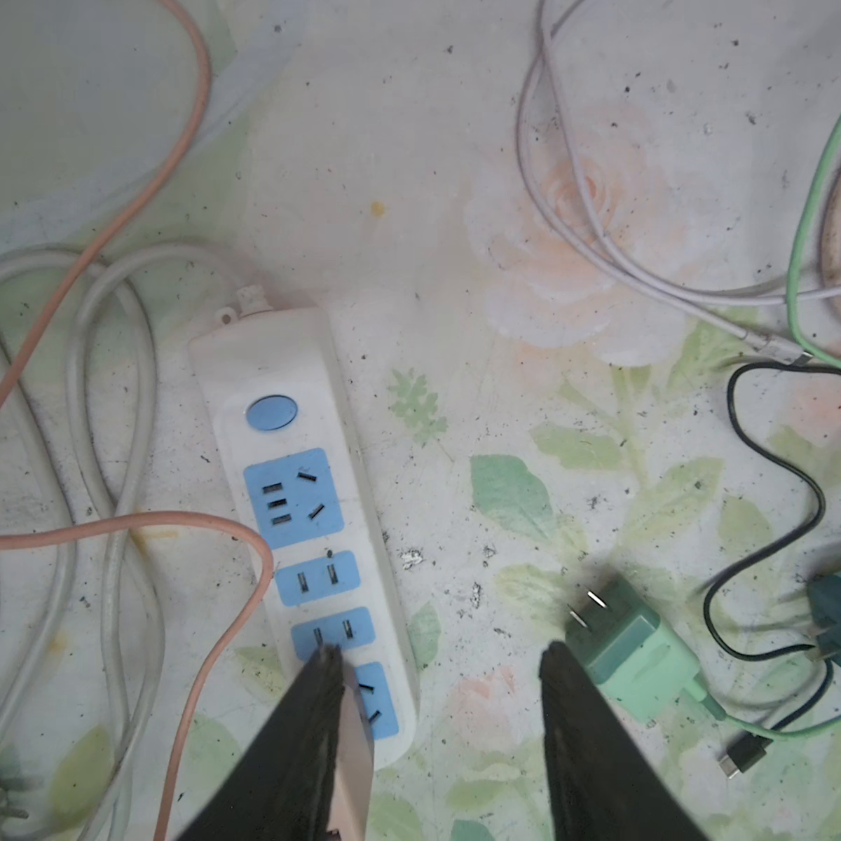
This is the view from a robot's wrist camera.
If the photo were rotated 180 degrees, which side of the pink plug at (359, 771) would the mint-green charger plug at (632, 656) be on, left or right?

Left

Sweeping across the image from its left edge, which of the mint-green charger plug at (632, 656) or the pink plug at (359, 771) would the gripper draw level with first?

The pink plug

